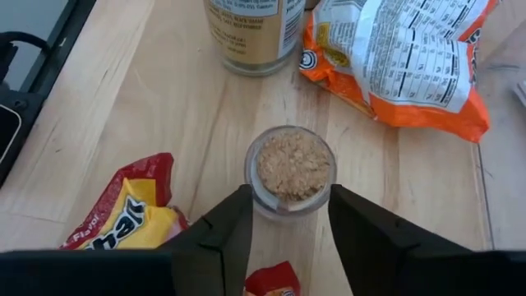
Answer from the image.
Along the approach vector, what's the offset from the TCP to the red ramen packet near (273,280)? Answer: Approximately 0.8cm.
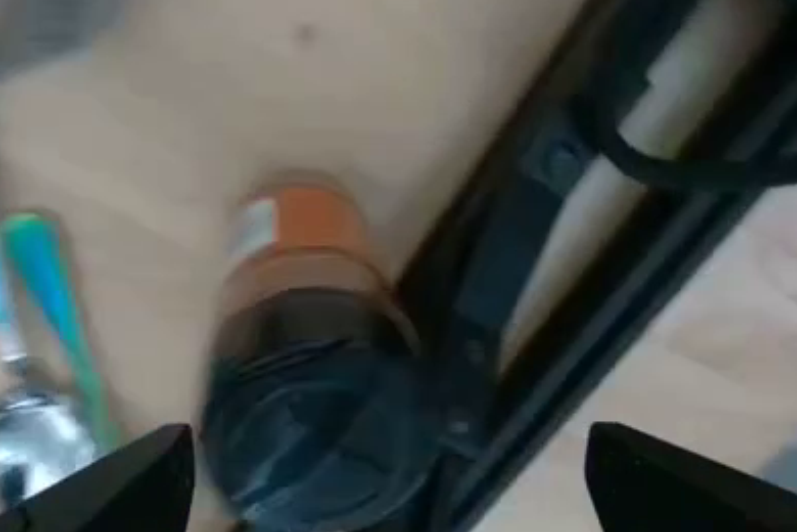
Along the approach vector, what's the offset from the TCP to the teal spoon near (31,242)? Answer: Approximately 10.0cm.
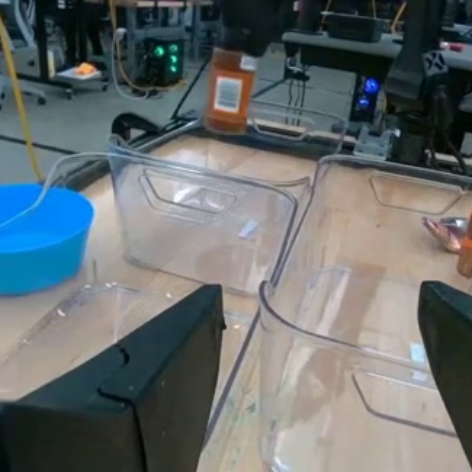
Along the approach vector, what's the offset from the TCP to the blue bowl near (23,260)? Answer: Approximately 20.9cm.
